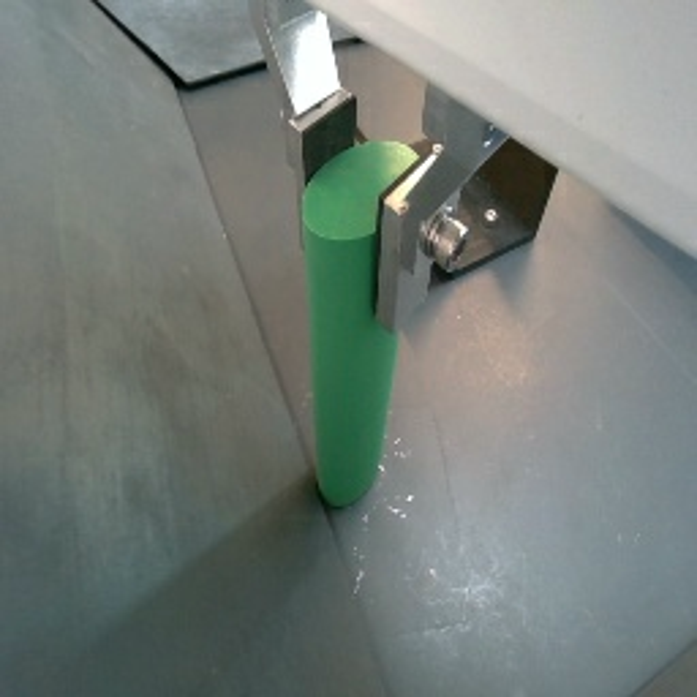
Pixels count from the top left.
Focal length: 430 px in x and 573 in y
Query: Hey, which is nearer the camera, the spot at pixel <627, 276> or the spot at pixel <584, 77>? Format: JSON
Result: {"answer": "spot at pixel <584, 77>"}
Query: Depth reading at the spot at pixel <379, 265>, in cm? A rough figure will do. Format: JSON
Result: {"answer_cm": 13}
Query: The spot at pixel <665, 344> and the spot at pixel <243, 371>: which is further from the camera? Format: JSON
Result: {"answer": "spot at pixel <665, 344>"}
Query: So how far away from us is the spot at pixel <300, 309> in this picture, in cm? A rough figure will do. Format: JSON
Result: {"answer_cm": 31}
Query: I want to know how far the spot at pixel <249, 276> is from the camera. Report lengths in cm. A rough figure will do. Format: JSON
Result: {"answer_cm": 32}
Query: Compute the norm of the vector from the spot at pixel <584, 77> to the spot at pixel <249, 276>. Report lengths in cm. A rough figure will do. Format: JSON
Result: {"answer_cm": 28}
